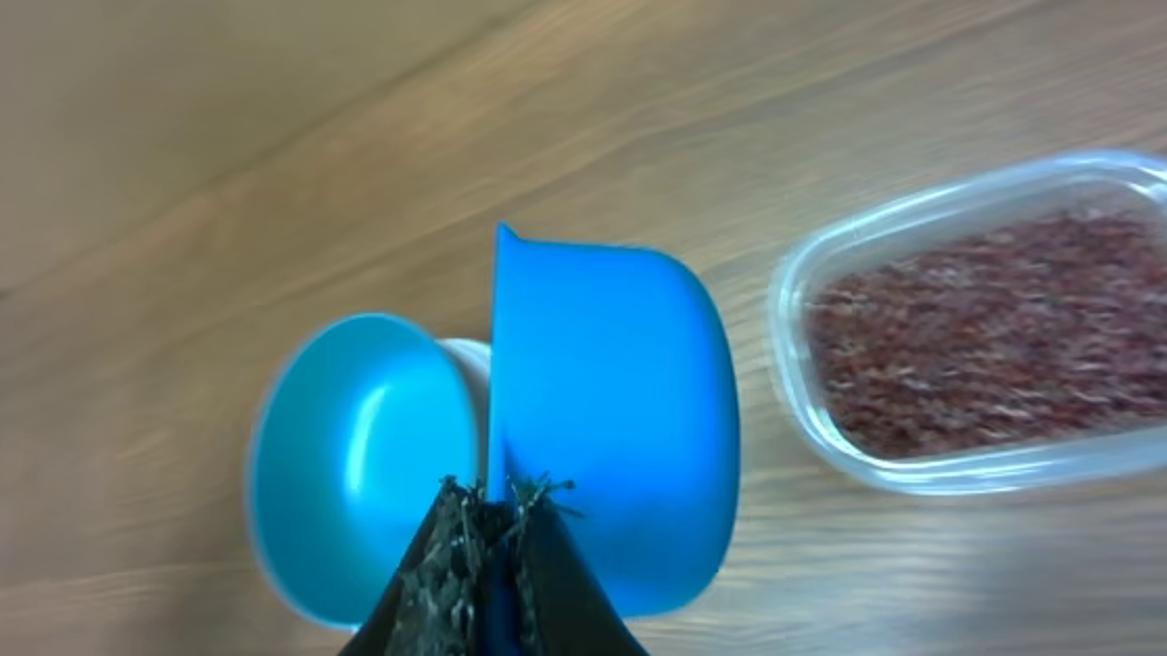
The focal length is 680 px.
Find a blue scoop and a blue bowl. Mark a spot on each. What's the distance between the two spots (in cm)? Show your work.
Blue scoop: at (612, 383), depth ≈ 11.4 cm
Blue bowl: at (366, 425), depth ≈ 44.9 cm
Offset in the image plane ≈ 13.9 cm
Depth offset = 44.9 - 11.4 = 33.5 cm
Distance = √(offset in the image plane² + depth offset²) = √(13.9² + 33.5²) = 36.3 cm
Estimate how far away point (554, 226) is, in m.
0.466
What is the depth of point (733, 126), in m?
0.417
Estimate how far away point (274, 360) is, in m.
0.581
